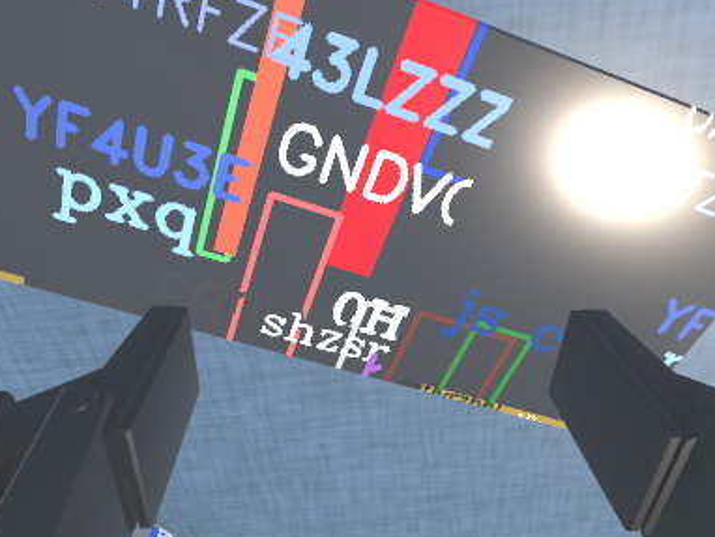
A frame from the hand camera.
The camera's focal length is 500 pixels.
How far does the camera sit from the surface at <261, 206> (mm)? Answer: 135mm
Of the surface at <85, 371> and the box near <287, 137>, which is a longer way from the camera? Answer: The surface at <85, 371>
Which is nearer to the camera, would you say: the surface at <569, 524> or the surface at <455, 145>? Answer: The surface at <455, 145>
